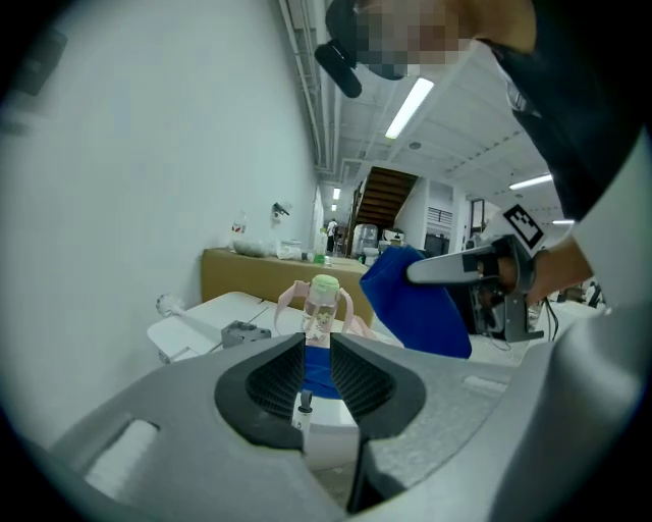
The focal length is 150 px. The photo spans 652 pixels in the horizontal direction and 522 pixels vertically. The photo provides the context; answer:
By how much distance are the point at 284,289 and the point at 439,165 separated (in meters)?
4.263

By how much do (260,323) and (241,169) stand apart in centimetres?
91.6

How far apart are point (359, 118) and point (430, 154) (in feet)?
5.638

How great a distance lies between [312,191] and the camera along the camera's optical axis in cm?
353.7

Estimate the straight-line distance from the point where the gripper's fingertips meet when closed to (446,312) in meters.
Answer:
0.142

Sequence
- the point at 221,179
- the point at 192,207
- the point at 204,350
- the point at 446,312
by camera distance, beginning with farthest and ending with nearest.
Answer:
1. the point at 221,179
2. the point at 192,207
3. the point at 204,350
4. the point at 446,312

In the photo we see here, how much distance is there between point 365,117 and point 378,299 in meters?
3.071

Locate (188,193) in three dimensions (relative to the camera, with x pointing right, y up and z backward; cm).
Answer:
(-54.8, 27.4, -49.9)

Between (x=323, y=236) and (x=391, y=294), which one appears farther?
(x=323, y=236)

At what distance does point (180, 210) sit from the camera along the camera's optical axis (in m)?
0.480

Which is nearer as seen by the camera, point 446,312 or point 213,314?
point 446,312

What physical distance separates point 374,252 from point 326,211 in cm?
201.3

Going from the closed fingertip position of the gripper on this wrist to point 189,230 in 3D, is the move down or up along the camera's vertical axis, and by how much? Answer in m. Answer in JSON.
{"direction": "up", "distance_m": 0.175}

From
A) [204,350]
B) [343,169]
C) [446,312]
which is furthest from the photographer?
[343,169]

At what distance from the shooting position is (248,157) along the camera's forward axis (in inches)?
34.03

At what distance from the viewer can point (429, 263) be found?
5.75 inches

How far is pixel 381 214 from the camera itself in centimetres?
450.4

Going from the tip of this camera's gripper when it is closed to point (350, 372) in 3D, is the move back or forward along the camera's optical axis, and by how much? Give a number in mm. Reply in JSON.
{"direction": "back", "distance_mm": 26}

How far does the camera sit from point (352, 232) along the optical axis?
180.99 inches

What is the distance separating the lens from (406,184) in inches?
137.58

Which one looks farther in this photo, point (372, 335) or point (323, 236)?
point (323, 236)

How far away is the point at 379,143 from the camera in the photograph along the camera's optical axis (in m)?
2.570

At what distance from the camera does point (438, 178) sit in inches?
115.17

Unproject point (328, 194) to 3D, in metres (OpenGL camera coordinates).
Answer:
(0.238, 1.911, -4.354)

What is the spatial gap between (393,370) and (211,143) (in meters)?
0.940

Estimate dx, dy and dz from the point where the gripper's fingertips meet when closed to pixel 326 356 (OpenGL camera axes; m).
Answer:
(0.006, -0.174, -0.214)

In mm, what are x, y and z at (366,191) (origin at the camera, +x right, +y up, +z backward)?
(1282, 1900, -4029)
